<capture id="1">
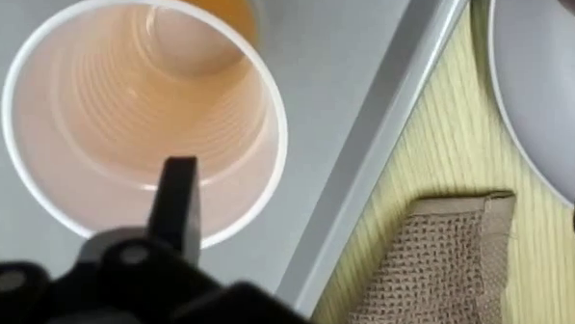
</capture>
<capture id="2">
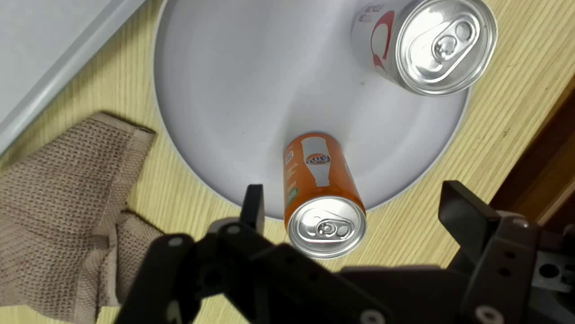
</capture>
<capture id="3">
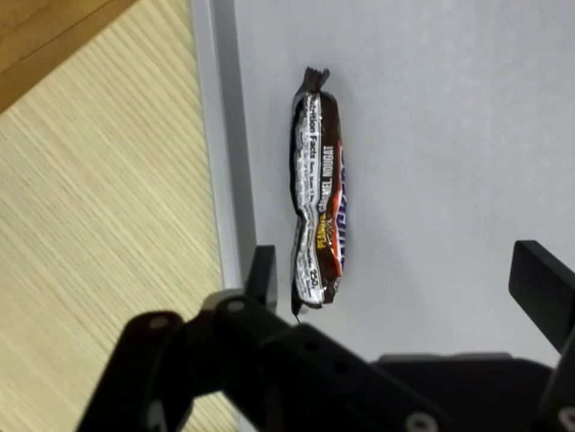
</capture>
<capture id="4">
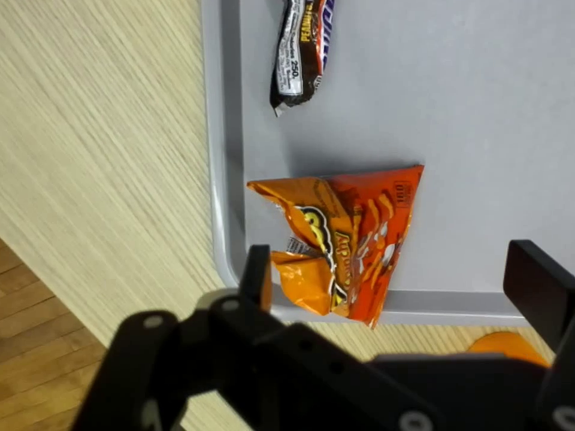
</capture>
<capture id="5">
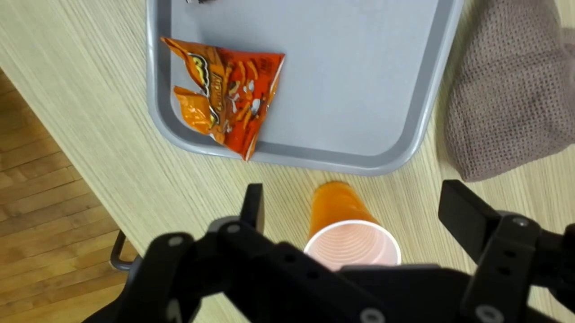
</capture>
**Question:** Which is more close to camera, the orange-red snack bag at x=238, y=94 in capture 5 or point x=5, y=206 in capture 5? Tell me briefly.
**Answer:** The orange-red snack bag at x=238, y=94 in capture 5 is nearer.

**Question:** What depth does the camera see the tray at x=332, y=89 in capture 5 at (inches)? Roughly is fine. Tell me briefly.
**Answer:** Depth: 14 inches.

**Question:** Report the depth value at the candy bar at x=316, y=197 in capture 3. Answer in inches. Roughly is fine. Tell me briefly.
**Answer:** That's 9 inches.

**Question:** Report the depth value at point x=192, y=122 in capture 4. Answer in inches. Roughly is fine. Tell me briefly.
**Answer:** Looks like 11 inches.

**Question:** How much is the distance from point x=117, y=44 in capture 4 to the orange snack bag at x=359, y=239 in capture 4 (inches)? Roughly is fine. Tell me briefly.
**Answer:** Around 7 inches.

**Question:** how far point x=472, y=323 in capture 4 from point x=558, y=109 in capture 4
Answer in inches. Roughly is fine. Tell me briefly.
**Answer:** Best guess: 6 inches.

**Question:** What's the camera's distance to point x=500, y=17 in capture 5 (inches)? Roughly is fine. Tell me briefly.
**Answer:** Looks like 12 inches.

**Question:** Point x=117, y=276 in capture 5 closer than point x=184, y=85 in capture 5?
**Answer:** No

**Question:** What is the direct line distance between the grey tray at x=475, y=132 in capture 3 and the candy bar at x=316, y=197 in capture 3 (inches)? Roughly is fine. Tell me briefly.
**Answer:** I get 4 inches.

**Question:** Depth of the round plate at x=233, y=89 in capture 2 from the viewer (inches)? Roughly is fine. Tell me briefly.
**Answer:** 11 inches from the camera.

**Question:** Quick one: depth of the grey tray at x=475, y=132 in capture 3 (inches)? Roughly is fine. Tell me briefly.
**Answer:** Maybe 10 inches.

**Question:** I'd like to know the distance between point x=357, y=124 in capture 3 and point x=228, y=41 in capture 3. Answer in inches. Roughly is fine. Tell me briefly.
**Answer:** About 3 inches, straight-line.

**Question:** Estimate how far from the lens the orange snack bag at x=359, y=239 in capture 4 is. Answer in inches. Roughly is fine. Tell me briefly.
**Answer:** Maybe 10 inches.

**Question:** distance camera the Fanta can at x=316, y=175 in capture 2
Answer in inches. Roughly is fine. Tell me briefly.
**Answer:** Estimated at 9 inches.

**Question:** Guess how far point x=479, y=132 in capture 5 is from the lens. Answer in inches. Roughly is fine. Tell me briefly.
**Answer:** Approximately 14 inches.

